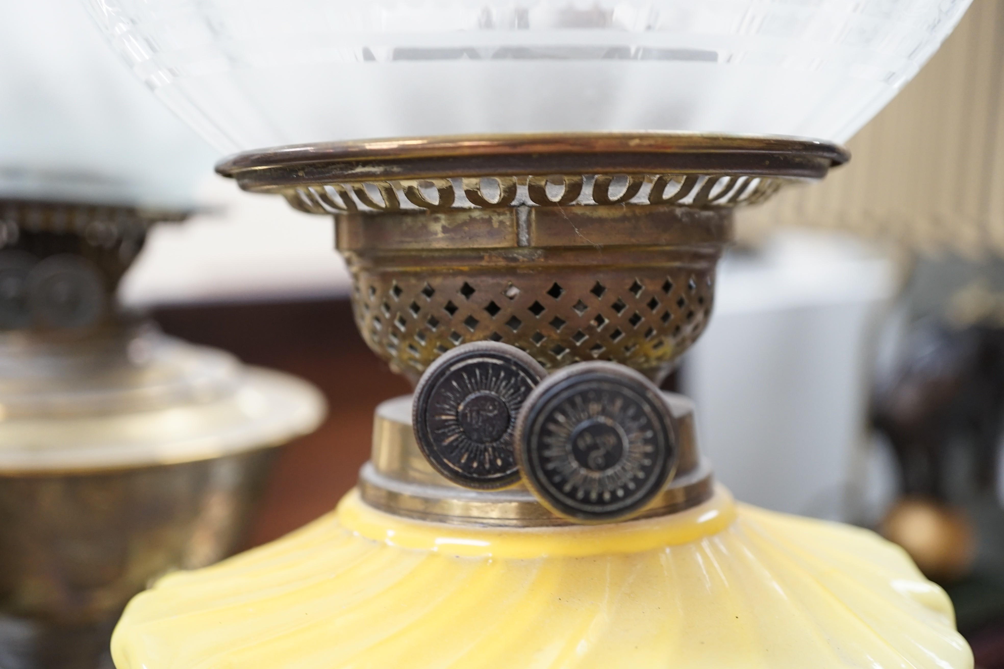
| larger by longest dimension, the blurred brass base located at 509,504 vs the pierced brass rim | The pierced brass rim. |
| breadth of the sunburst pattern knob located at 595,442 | 2.4 centimetres. |
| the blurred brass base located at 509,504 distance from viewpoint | 25.0 centimetres. |
